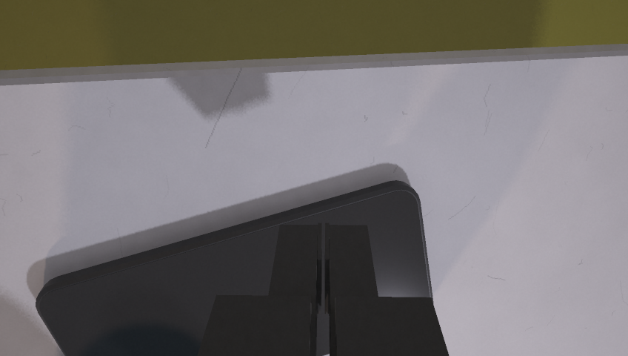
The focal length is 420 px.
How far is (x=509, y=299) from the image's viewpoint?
215mm

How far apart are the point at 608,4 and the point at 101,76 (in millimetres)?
1259

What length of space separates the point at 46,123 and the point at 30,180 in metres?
0.02

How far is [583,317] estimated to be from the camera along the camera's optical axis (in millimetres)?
230

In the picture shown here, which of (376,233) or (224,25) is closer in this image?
(376,233)

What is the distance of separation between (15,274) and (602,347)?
0.30 metres

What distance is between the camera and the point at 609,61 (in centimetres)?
17.5

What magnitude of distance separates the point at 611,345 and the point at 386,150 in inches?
7.65

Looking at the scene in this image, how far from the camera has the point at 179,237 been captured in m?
0.17

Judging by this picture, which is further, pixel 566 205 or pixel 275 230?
pixel 566 205

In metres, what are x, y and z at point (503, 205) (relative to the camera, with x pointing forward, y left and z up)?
(0.192, -0.087, -0.013)

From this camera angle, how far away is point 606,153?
0.19 meters

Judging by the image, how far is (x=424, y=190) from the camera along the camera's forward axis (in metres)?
0.18

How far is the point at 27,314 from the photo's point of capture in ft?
0.55

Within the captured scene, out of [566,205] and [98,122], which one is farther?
[566,205]

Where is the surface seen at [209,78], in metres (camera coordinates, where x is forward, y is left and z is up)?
(0.148, 0.037, 0.035)

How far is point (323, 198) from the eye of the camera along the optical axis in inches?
6.84

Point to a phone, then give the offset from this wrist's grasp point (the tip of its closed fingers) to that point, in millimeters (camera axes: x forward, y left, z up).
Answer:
(224,261), offset (33, 39, -10)
